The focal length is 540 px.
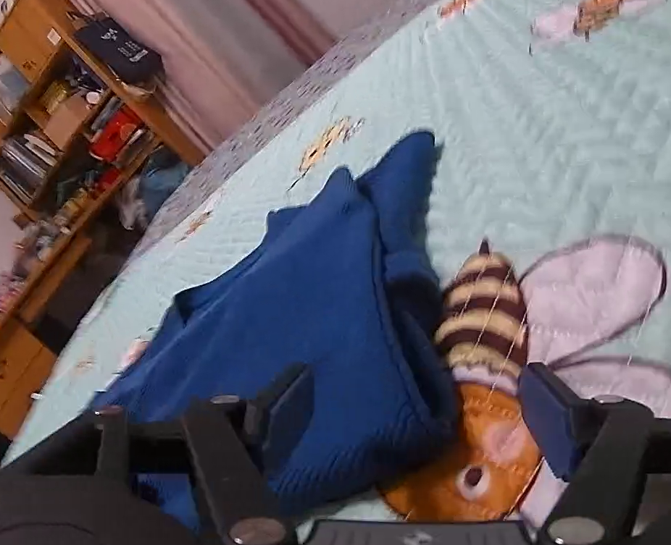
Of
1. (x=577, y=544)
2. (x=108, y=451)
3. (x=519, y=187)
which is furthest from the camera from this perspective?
(x=519, y=187)

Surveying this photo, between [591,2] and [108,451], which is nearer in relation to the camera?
[108,451]

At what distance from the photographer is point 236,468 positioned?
0.248 feet

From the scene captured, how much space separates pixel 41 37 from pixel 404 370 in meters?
2.66

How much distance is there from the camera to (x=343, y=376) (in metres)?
0.19

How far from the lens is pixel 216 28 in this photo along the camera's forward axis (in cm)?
231.7

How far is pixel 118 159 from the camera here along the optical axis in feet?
7.84

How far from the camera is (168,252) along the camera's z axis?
96.1 centimetres

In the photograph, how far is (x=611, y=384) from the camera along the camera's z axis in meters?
0.13

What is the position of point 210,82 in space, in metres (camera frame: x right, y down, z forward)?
(-0.618, -0.889, 2.440)

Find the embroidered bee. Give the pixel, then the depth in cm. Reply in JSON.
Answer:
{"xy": [477, 354], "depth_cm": 17.4}

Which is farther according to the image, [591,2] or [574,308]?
[591,2]

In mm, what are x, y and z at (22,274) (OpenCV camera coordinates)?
(-1516, 27, 2296)

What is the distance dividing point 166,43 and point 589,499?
8.894 feet

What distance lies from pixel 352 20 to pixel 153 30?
3.181 ft

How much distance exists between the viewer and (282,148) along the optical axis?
2.729ft

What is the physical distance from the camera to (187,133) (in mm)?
2506

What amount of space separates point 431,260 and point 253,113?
91.89 inches
